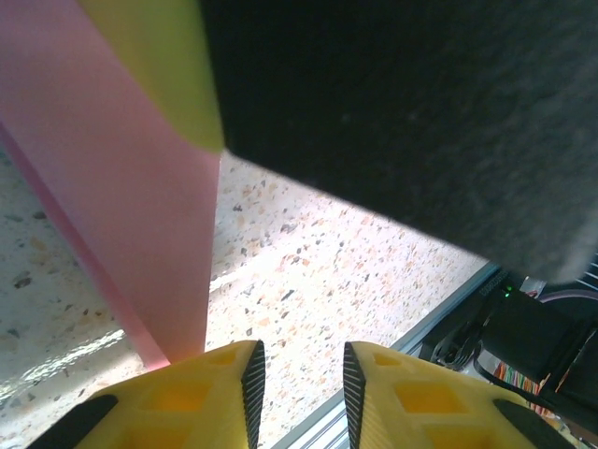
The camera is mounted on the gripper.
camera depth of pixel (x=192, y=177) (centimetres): 8
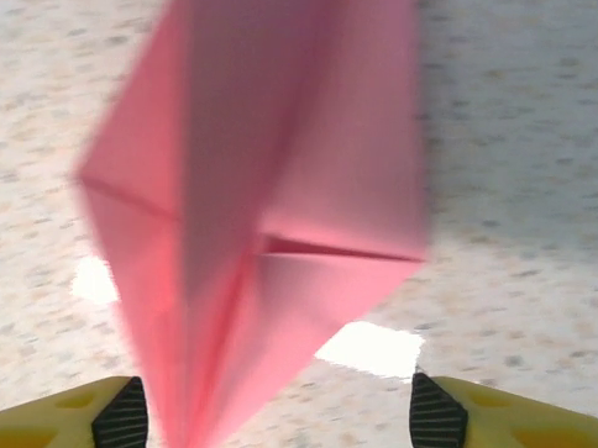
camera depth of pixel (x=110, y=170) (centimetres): 16
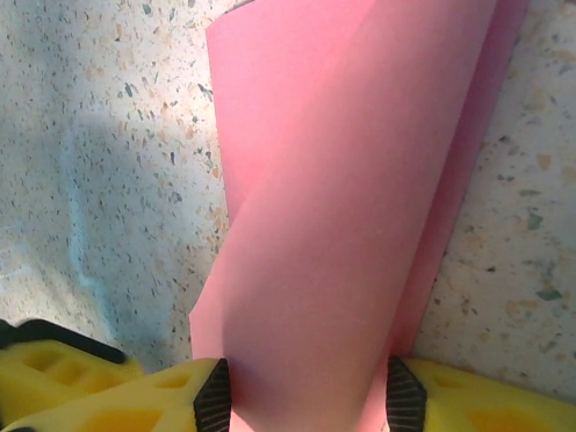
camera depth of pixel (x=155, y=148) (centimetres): 14
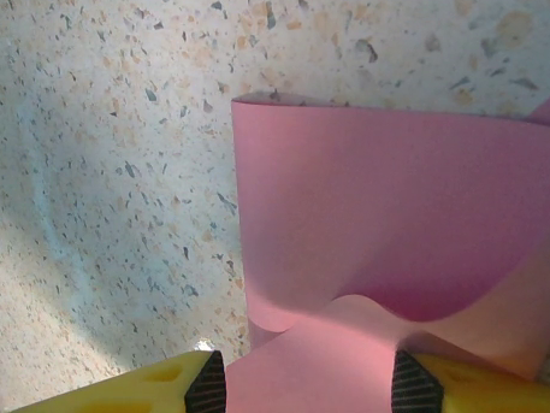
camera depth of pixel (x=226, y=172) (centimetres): 11
